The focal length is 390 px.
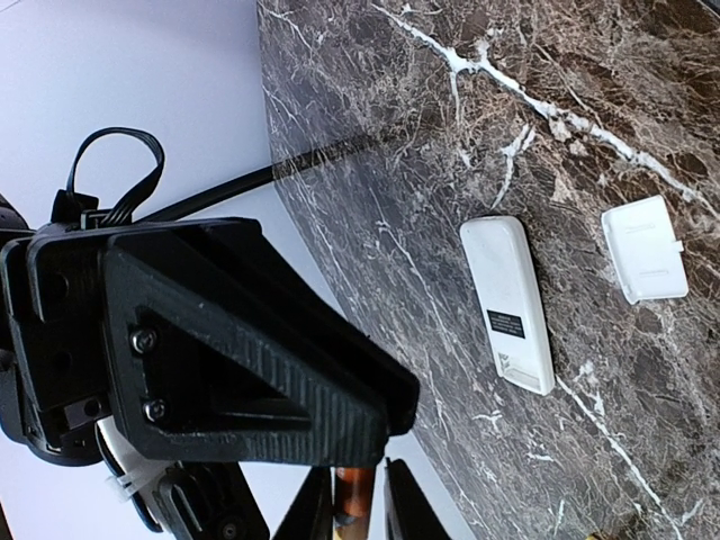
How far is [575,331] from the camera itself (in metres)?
0.213

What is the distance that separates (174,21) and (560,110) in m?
0.623

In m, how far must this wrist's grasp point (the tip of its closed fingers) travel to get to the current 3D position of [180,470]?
0.074

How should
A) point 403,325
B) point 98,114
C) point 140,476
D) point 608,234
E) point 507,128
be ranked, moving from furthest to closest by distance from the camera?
1. point 98,114
2. point 403,325
3. point 507,128
4. point 608,234
5. point 140,476

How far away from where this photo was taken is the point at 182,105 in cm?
66.2

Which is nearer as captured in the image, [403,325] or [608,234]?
[608,234]

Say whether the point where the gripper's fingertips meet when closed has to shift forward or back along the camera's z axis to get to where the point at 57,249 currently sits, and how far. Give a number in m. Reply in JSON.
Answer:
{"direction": "back", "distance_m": 0.017}

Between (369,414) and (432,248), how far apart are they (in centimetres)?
28.7

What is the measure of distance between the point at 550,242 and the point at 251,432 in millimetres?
197

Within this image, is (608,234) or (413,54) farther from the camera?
(413,54)

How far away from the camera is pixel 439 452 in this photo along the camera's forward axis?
0.568 m

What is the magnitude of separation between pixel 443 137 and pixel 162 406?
0.799 ft

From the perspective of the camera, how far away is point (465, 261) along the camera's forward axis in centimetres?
30.3

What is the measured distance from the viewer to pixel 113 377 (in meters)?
0.092

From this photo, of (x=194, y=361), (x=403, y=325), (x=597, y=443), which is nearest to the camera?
(x=194, y=361)

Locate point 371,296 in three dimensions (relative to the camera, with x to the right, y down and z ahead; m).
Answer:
(0.031, 0.036, 0.555)

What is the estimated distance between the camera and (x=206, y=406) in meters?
0.102

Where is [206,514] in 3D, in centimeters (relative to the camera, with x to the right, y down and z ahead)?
(-5.6, 9.4, 12.2)

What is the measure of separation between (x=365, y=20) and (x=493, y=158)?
6.43 inches

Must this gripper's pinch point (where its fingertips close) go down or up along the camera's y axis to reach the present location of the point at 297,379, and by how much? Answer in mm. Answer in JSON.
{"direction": "up", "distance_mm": 33}

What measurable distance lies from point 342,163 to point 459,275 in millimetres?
210

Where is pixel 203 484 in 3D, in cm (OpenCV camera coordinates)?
(-5.6, 8.1, 12.4)

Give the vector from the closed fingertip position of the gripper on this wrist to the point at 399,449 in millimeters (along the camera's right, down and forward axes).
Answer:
(91, 284, 583)

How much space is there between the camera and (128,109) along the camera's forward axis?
0.600 m

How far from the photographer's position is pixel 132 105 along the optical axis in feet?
1.954

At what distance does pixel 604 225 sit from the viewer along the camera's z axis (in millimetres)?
161

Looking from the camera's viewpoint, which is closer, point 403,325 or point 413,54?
point 413,54
